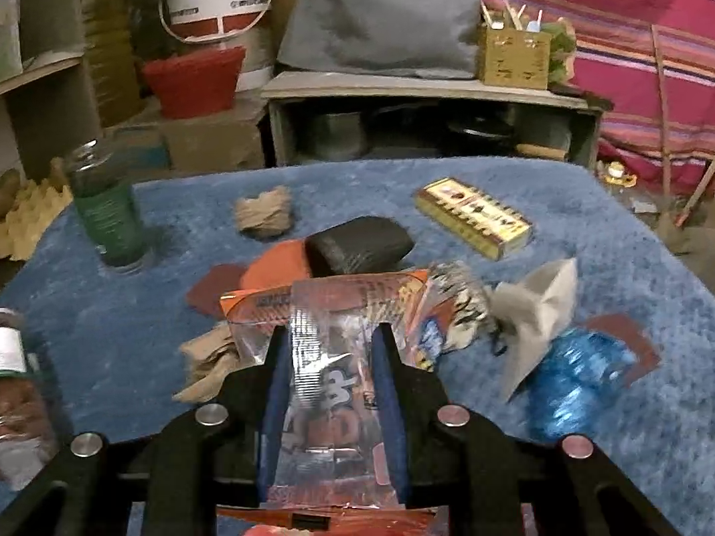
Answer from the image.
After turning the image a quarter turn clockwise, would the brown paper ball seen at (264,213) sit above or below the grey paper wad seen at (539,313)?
above
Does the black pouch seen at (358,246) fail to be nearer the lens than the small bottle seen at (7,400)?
yes
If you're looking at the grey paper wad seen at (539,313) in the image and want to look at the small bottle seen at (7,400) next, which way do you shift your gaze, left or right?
left
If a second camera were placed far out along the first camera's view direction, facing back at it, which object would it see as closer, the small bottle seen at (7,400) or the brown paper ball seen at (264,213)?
the brown paper ball
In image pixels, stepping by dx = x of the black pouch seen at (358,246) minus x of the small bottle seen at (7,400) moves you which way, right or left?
right
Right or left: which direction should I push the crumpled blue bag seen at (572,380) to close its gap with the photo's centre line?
left
